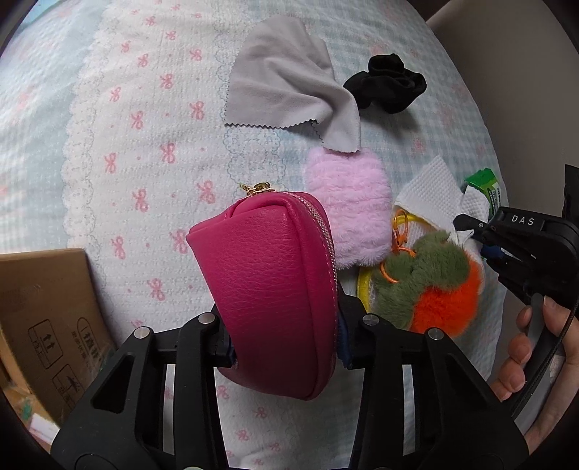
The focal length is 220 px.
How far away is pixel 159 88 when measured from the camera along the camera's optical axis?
125 millimetres

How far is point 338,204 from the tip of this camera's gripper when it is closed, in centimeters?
5.2

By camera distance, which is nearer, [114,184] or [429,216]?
[114,184]

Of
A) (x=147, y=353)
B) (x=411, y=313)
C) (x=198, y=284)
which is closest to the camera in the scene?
(x=147, y=353)

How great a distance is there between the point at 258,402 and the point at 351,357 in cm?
12.9

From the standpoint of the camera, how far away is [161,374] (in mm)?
60

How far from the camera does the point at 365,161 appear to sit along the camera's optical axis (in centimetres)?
12.7

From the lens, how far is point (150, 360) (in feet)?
0.181

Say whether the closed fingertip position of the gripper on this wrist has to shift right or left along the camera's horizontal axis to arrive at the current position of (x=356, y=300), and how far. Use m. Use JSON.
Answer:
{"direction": "right", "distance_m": 0.030}

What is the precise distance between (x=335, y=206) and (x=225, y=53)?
154 millimetres

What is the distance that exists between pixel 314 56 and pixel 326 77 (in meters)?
0.032

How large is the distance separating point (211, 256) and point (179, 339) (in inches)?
1.35

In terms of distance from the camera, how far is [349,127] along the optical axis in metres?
0.137

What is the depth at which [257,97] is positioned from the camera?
0.146m

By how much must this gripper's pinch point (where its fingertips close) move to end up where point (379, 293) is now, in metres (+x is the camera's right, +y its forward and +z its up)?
(0.059, 0.003, -0.013)

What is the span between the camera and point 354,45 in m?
0.176

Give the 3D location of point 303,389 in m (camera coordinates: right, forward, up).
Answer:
(0.006, 0.079, -0.076)

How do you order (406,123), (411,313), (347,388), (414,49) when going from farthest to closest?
1. (414,49)
2. (406,123)
3. (347,388)
4. (411,313)

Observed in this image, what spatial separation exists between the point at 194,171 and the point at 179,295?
0.082 metres

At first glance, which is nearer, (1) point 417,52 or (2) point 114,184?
(2) point 114,184

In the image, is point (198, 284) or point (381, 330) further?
point (198, 284)

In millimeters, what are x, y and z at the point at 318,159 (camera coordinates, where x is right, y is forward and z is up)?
(17, 131, 38)

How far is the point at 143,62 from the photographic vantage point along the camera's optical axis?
0.393 ft

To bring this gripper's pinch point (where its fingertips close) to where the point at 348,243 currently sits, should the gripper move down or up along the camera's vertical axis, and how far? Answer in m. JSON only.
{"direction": "up", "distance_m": 0.023}

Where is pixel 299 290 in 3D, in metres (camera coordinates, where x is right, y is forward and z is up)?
(0.003, 0.073, -0.023)

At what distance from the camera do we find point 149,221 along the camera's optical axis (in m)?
0.125

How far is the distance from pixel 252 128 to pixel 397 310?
153mm
